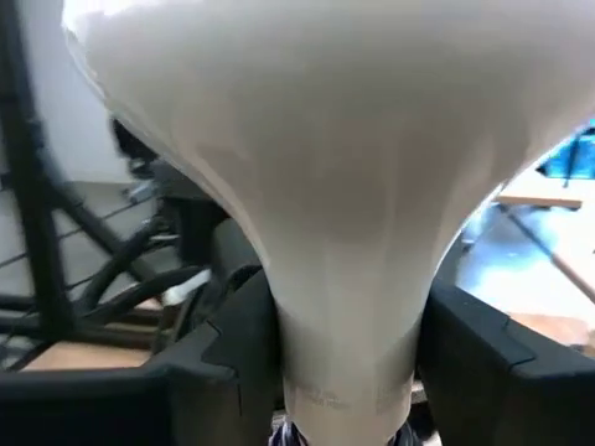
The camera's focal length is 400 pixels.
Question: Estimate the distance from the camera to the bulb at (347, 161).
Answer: about 5.5 centimeters

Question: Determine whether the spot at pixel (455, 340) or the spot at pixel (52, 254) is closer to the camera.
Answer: the spot at pixel (455, 340)

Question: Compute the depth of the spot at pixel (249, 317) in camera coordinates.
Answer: about 7.6 centimeters

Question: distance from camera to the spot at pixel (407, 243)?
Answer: about 6.4 centimeters

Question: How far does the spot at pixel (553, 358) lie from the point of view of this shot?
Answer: about 5.7 centimeters

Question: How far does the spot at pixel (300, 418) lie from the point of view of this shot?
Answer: about 9.2 centimeters

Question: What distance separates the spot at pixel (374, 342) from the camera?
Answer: about 7.7 centimeters

